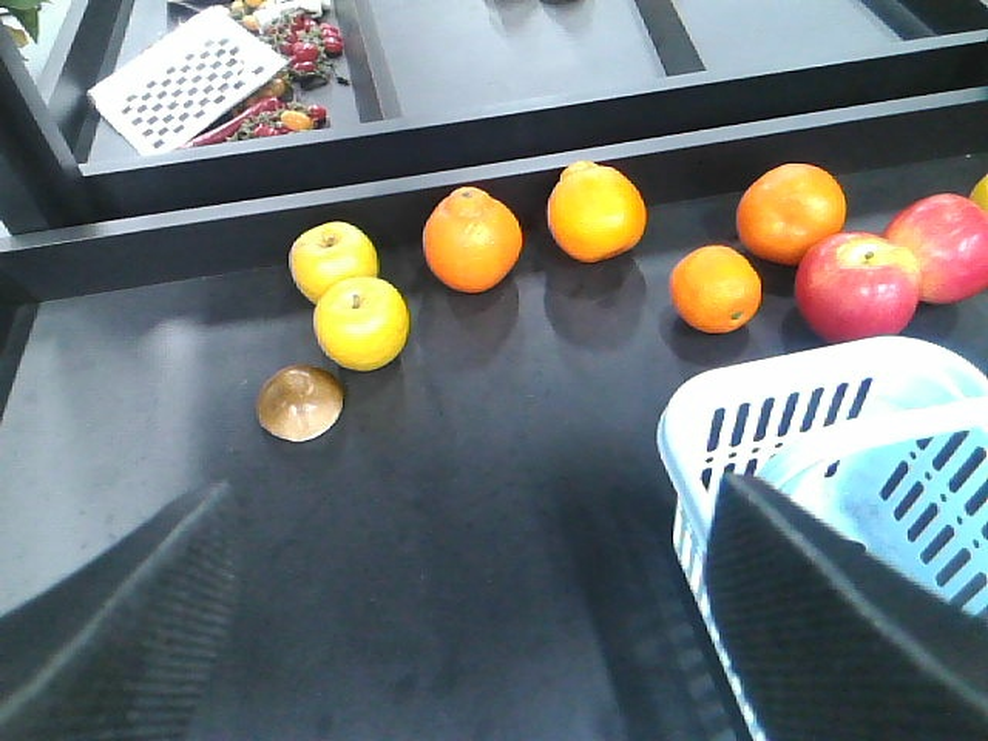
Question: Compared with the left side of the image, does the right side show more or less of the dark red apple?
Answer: more

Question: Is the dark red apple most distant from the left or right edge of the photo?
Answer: left

